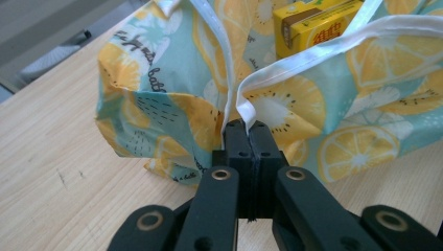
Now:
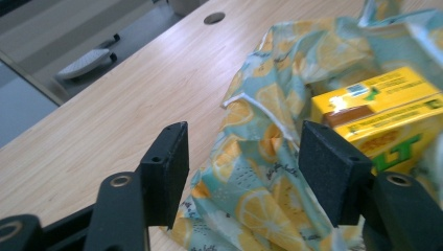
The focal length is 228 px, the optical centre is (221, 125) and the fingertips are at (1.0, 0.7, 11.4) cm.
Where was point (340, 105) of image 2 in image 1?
[295, 10]
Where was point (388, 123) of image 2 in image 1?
[332, 16]
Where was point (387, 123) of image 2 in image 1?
[332, 16]
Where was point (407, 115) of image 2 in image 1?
[346, 9]
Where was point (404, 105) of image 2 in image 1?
[343, 3]
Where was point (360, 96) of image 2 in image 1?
[312, 3]
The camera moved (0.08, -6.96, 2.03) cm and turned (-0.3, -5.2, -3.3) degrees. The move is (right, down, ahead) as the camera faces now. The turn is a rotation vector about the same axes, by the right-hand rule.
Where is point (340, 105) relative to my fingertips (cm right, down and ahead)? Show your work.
In image 1: (295, 10)
Lens distortion: small
With the camera's turn undone = (295, 10) rotated by (0.3, 5.2, 3.3) degrees = (326, 10)
Parallax in y = 10 - 105 = -95 px
Pixels from centre = 10 - 125 = -115 px
Depth = (focal length * move down - pixels from centre * move ahead) / parallax = (228 * (-6.96) - (-115) * 2.03) / (-95) = (-1586.88 - (-233.45)) / (-95) = -1353.43 / (-95) = 14.2 cm
Right of the camera = (x - centre x) * depth / focal length = (340 - 221) * 14.2 / 228 = 7.4 cm
Down from the camera = (y - centre y) * depth / focal length = (105 - 125) * 14.2 / 228 = -1.2 cm
Offset = (right, down, depth) - fingertips = (7.4, -1.2, 14.2) - (1.0, 0.7, 11.4) = (6.4, -1.9, 2.8) cm
Is that point where the fingertips would close? no
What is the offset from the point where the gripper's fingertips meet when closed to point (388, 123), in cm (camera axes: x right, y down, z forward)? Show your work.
In image 1: (332, 16)
Lens distortion: small
With the camera's turn undone = (332, 16) rotated by (0.3, 5.2, 3.3) degrees = (366, 16)
Parallax in y = 16 - 123 = -107 px
Pixels from centre = 16 - 125 = -109 px
Depth = (focal length * move down - pixels from centre * move ahead) / parallax = (228 * (-6.96) - (-109) * 2.03) / (-107) = (-1586.88 - (-221.27)) / (-107) = -1365.61 / (-107) = 12.8 cm
Right of the camera = (x - centre x) * depth / focal length = (388 - 221) * 12.8 / 228 = 9.4 cm
Down from the camera = (y - centre y) * depth / focal length = (123 - 125) * 12.8 / 228 = -0.1 cm
Offset = (right, down, depth) - fingertips = (9.4, -0.1, 12.8) - (1.0, 0.7, 11.4) = (8.4, -0.8, 1.4) cm
Is that point where the fingertips would close? no
